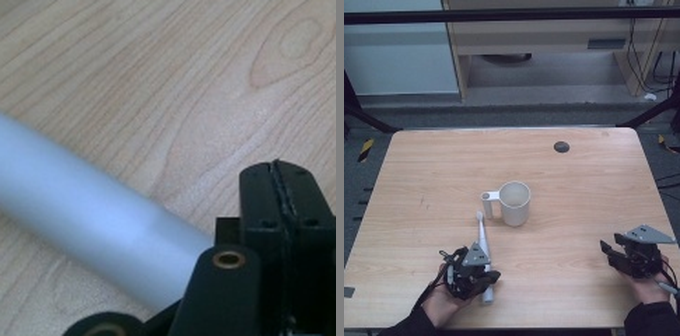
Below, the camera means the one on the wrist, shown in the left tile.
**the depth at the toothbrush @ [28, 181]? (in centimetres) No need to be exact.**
approx. 12 centimetres

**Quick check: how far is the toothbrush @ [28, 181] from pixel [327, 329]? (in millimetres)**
approx. 89 millimetres

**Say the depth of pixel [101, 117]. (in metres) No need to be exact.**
approx. 0.14 metres

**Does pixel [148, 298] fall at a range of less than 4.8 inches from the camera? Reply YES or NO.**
YES

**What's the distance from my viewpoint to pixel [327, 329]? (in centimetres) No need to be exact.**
approx. 7 centimetres

